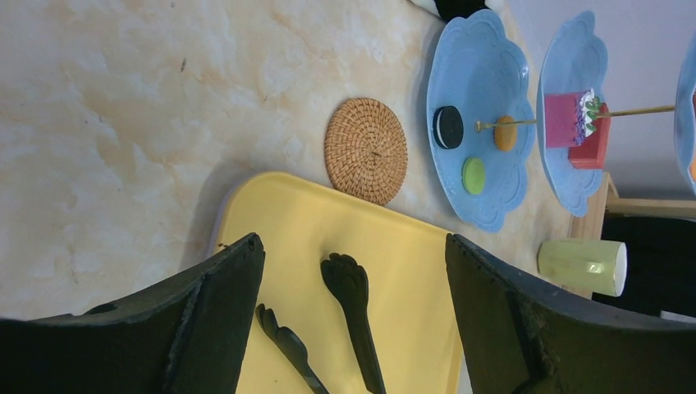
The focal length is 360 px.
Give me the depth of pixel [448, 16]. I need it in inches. 14.9 inches
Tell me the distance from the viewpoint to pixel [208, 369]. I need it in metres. 0.094 metres
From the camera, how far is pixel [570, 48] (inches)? 14.0 inches
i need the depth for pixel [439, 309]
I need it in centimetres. 38.8 centimetres
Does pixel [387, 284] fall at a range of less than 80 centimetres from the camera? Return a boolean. True
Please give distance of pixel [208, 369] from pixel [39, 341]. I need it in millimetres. 56 millimetres
